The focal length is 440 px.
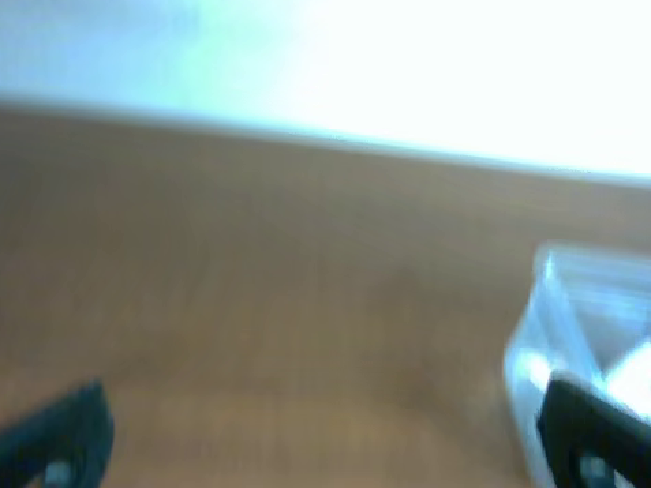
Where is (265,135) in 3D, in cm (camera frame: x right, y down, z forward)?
(-8.0, -14.5, 59.6)

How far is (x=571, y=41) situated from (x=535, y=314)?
17.73 inches

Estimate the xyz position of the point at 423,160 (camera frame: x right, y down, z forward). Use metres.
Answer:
(0.132, -0.113, 0.597)

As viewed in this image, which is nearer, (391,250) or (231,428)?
(231,428)

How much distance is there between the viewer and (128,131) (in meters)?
0.558

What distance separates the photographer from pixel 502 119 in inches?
24.14

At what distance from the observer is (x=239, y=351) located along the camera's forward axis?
31.9 cm

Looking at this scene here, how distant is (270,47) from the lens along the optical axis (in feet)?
1.853

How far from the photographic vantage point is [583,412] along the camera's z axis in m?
0.078

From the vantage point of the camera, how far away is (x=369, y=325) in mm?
354

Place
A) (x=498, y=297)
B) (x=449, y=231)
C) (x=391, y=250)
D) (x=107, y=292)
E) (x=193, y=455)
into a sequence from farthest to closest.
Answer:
(x=449, y=231), (x=391, y=250), (x=498, y=297), (x=107, y=292), (x=193, y=455)

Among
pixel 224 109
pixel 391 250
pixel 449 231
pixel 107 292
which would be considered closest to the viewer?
pixel 107 292

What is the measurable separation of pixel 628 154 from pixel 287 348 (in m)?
0.605

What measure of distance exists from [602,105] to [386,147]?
0.986 feet

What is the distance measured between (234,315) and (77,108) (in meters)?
0.431

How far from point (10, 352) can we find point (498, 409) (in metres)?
0.334

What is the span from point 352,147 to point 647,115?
41.3cm

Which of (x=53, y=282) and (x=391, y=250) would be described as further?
(x=391, y=250)

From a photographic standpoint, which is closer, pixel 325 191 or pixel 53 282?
pixel 53 282

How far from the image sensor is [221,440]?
0.872 ft

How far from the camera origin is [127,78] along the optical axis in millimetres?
589

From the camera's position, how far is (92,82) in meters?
0.593

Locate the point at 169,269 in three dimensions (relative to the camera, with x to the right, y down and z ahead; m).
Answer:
(-0.131, 0.021, 0.374)
